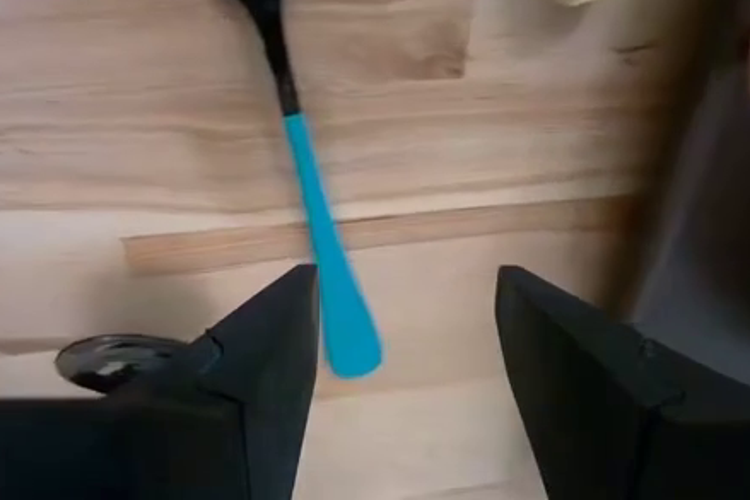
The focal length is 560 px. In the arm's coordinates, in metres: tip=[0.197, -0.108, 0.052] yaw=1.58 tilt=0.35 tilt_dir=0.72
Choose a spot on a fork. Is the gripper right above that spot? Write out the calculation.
Fork: at (310, 210)
Where the gripper would land: (350, 147)
Offset right in the image ≈ -0.012 m
Offset up in the image ≈ -0.019 m
Image right, in the arm's axes = (cos(yaw), sin(yaw)) = (cos(1.58), sin(1.58)) = (-0.009, 1.000)
Image up, in the arm's axes = (-sin(yaw), cos(yaw)) = (-1.000, -0.009)
Move = offset right · image right + offset up · image up = -0.012 · (-0.009, 1.000) + (-0.019) · (-1.000, -0.009) = (0.019, -0.012) m
Target = tip + move = (0.197, -0.108) + (0.019, -0.012) = (0.216, -0.120) m
Distance to move = √(0.019² + (-0.012)²) = 0.022 m
Lined up (within 0.02 m)? 0.022 ≥ 0.02, so no
